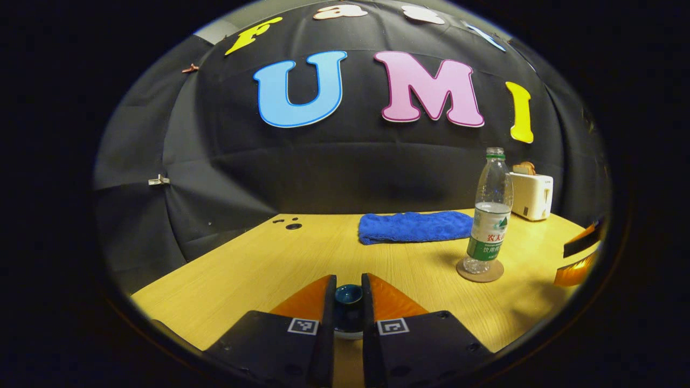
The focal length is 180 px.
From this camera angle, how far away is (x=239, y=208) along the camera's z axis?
2.025 feet

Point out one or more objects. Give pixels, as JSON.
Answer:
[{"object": "dark blue teacup lid", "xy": [347, 295]}]

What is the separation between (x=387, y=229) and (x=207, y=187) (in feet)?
2.281

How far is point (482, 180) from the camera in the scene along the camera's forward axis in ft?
0.611

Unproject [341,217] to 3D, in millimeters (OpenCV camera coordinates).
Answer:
(-12, 76, 587)

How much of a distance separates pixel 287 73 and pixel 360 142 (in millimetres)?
381

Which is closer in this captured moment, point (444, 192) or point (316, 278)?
point (316, 278)

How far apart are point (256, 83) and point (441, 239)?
0.790 metres

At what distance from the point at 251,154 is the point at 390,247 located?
0.562 meters

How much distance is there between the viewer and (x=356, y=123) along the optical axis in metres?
0.460

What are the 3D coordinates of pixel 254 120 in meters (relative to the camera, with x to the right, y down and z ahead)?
(-0.316, -0.307, 0.485)

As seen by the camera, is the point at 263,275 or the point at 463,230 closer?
the point at 263,275

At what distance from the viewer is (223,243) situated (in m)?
0.597

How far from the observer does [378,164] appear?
504mm

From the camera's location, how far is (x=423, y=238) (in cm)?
34.9

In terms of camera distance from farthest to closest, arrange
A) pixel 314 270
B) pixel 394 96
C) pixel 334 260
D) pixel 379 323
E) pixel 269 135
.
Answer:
pixel 269 135 → pixel 394 96 → pixel 334 260 → pixel 314 270 → pixel 379 323

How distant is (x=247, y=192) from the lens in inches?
24.09

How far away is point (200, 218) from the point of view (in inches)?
20.86
